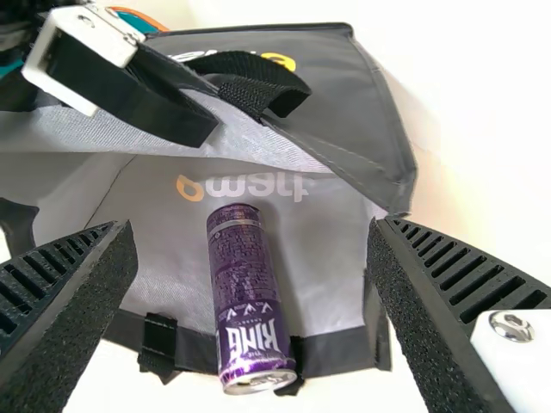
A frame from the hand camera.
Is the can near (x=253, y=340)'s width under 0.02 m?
nope

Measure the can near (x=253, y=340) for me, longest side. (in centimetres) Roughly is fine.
16 cm

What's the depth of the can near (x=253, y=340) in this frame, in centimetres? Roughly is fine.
24 cm

